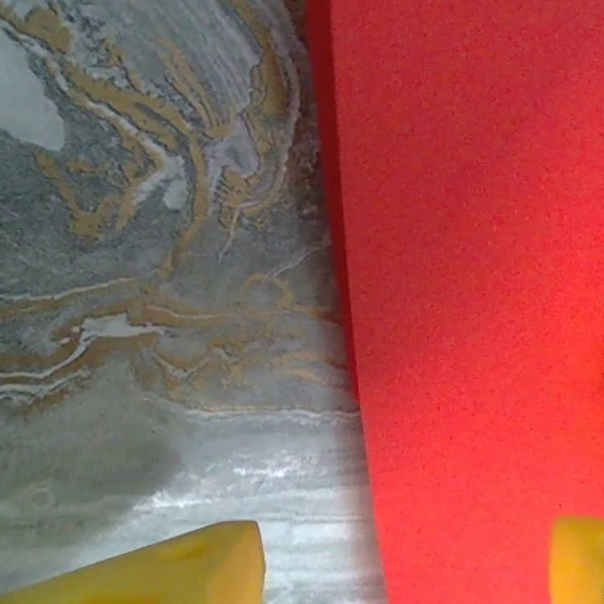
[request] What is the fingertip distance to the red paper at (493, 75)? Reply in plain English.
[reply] 8.9 centimeters from the fingertips.
